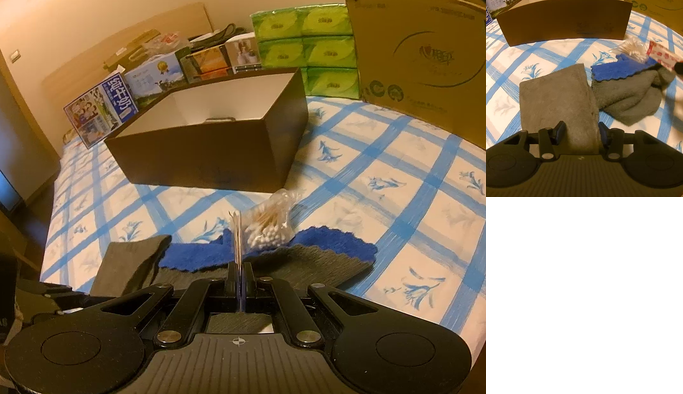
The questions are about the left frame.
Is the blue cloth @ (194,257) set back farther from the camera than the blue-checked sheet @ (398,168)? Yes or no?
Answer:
No.
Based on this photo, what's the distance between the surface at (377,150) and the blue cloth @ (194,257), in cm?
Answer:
32.5
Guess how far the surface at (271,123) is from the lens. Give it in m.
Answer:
0.279
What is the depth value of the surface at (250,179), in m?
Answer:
0.334
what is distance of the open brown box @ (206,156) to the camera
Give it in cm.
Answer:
33.4
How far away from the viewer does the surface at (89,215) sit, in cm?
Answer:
44.5
